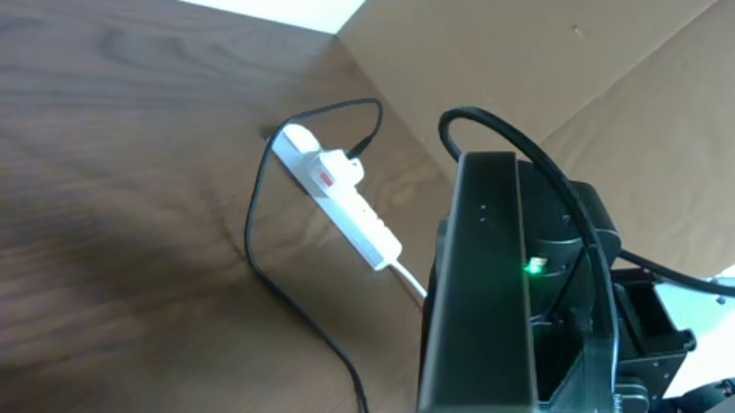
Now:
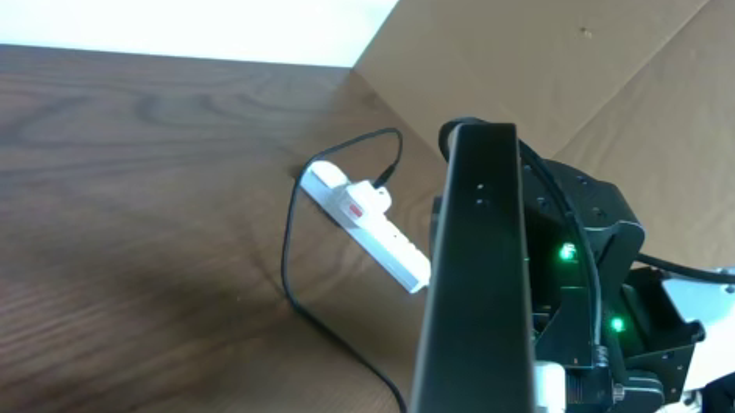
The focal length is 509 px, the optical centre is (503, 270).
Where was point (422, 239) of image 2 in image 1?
[391, 217]
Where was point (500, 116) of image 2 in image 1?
[484, 103]
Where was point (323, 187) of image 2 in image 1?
[295, 152]
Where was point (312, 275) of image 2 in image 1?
[275, 239]
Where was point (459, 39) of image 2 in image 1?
[449, 20]
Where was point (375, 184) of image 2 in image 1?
[348, 155]
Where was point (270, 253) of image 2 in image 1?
[232, 212]
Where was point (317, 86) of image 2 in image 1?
[297, 47]
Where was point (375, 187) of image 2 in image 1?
[348, 158]
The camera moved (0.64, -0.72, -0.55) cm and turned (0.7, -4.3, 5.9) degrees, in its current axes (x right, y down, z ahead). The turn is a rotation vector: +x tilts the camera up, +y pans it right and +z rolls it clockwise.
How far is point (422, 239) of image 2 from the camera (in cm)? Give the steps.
Match in image 1: (391, 217)
Lens distortion: small
With the camera's turn undone = (391, 217) rotated by (-0.7, 4.3, -5.9) degrees = (426, 234)
Parallax in y = 234 - 239 = -5 px, too small to triangulate
Depth by eye ≈ 76.3 cm
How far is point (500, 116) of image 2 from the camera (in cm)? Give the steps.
Match in image 1: (484, 103)
Lens distortion: small
With the camera's turn undone = (484, 103) rotated by (-0.7, 4.3, -5.9) degrees = (505, 111)
Parallax in x = 505 - 500 = 5 px, too small to triangulate
Depth by eye ≈ 96.7 cm
